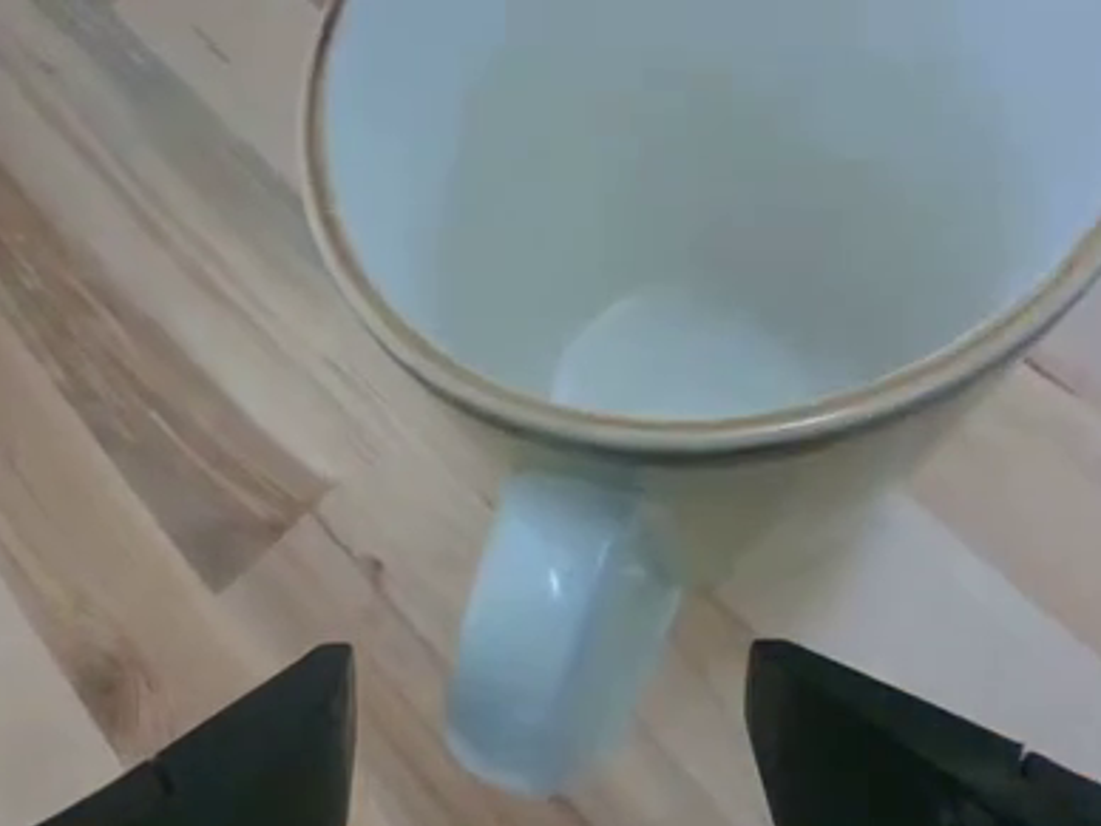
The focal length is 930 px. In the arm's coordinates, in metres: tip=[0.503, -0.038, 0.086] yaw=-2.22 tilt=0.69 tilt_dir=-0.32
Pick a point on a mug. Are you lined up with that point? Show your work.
Mug: pixel (716, 393)
Going straight down, the gripper lands at: (550, 671)
Gap right in the image ≈ 0.024 m
Gap up in the image ≈ 0.072 m
Image right, in the arm's axes = (cos(yaw), sin(yaw)) = (cos(-2.22), sin(-2.22)) = (-0.605, -0.797)
Image up, in the arm's axes = (-sin(yaw), cos(yaw)) = (0.797, -0.605)
Move = gap right × image right + gap up × image up = 0.024 × (-0.605, -0.797) + 0.072 × (0.797, -0.605) = (0.043, -0.063) m
Goal = tip + move = (0.503, -0.038) + (0.043, -0.063) = (0.546, -0.101) m
Length of the move = √(0.043² + (-0.063)²) = 0.076 m
Lined up (within 0.02 m)? 0.076 ≥ 0.02, so no
